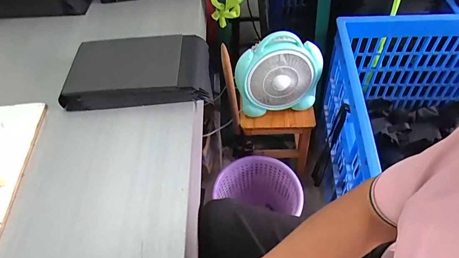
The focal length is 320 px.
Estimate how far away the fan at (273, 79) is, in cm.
90.7
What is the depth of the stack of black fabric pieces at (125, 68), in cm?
65.3
